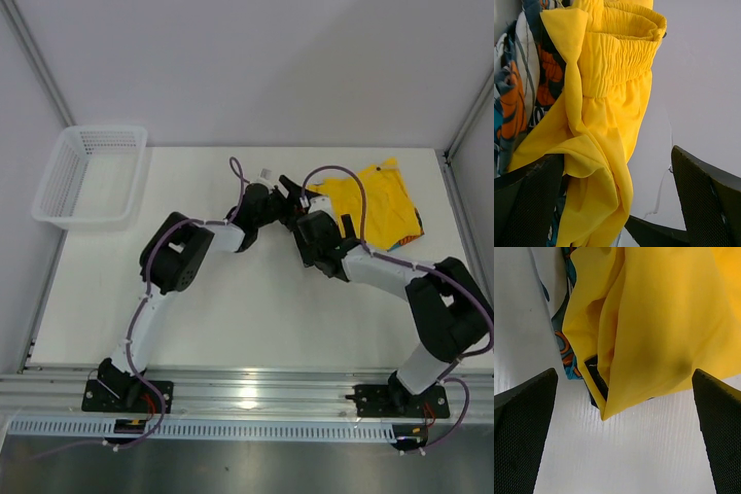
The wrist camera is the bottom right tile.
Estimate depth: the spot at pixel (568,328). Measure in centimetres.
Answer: Close to 16.1 centimetres.
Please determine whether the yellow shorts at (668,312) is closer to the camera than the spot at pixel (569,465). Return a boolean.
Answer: True
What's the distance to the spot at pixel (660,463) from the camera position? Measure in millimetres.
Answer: About 256 millimetres from the camera.
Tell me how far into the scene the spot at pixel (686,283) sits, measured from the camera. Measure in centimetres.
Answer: About 13.5 centimetres.
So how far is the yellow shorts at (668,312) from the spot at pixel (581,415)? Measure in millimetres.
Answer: 137 millimetres
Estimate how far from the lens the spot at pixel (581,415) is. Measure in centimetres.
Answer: Maybe 22.6 centimetres.
